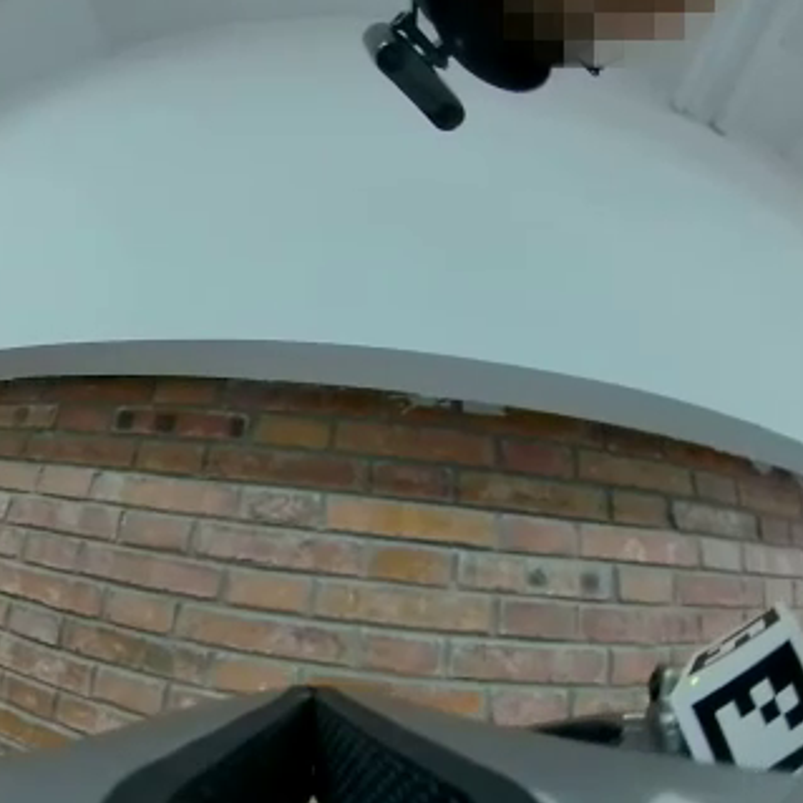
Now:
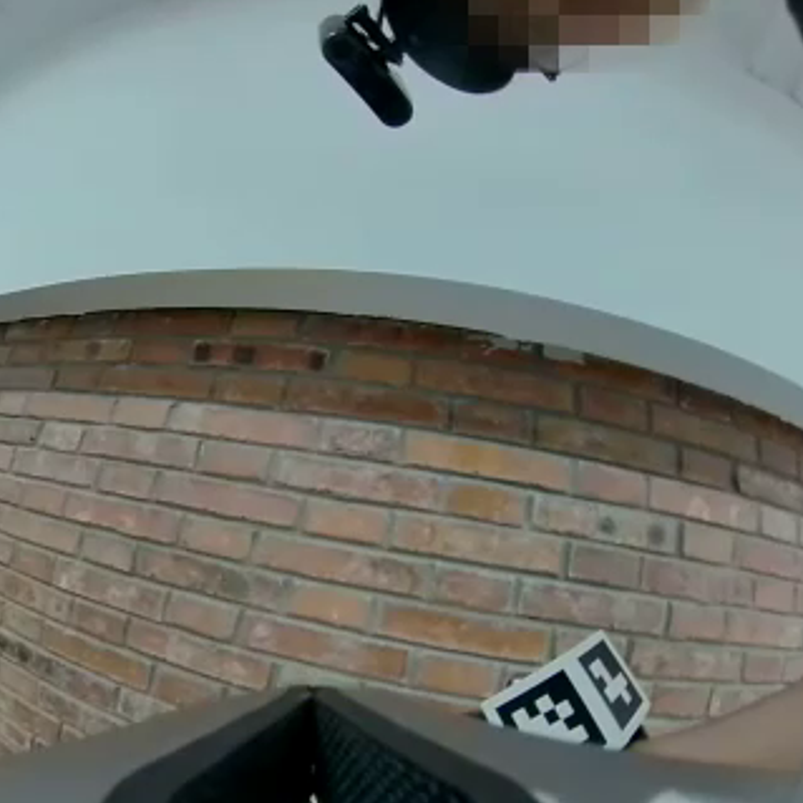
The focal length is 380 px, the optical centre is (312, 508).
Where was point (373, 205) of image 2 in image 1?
[285, 271]
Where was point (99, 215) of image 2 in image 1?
[27, 281]
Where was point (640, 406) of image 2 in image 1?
[565, 453]
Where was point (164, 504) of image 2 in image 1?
[88, 576]
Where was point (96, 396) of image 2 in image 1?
[23, 463]
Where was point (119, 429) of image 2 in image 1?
[44, 497]
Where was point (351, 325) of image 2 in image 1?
[270, 390]
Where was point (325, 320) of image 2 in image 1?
[246, 386]
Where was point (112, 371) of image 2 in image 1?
[38, 438]
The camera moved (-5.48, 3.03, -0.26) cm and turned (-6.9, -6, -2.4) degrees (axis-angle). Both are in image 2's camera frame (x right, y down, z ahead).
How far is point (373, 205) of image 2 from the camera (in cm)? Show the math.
In image 1: (285, 271)
Lens distortion: too large to triangulate
Depth by eye: about 40.7 cm
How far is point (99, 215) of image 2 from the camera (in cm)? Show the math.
In image 1: (27, 281)
Lens distortion: too large to triangulate
Depth by eye: about 49.8 cm
